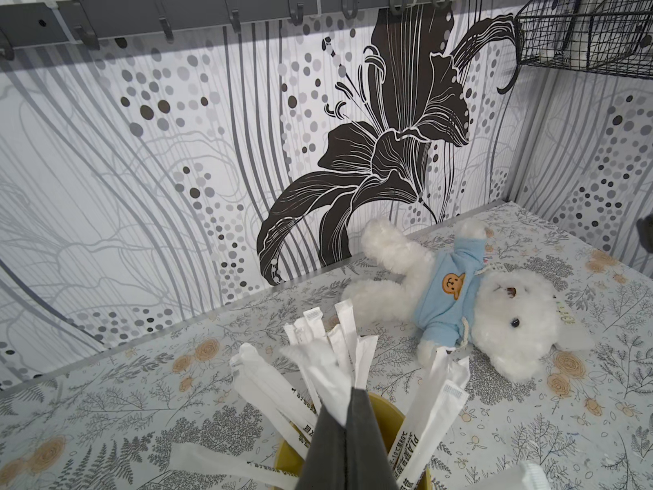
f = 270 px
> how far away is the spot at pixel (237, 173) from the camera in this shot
Depth: 45.7 cm.
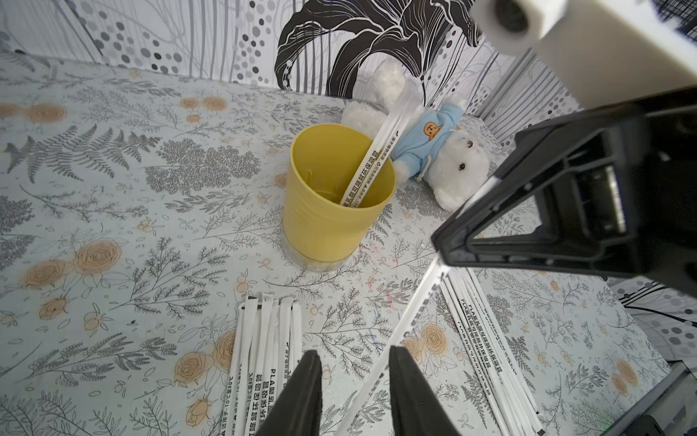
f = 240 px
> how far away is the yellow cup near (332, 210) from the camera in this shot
Depth: 22.5 cm.
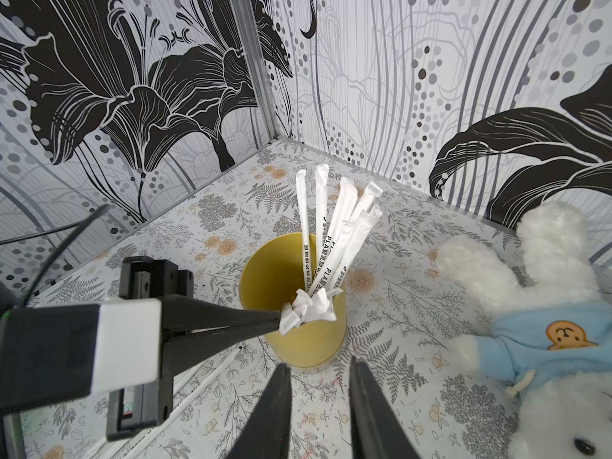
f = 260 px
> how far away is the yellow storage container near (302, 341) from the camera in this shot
Depth: 26.7 cm.
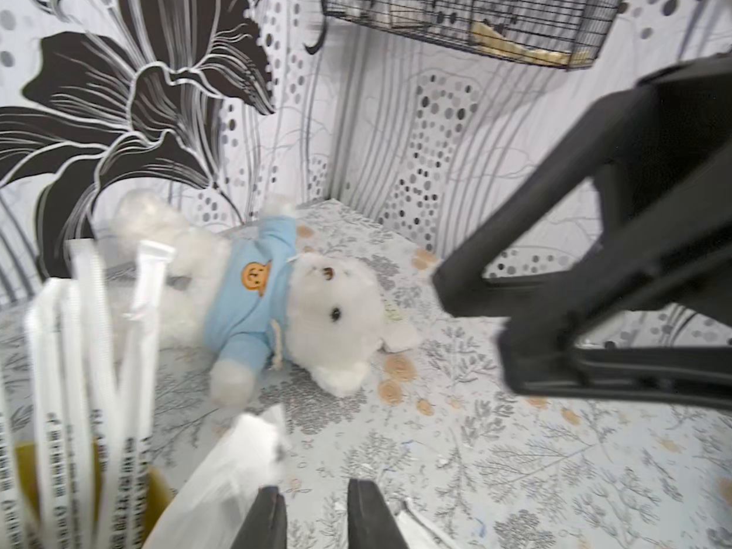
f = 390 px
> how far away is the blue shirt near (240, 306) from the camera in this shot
Depth: 38.1 cm.
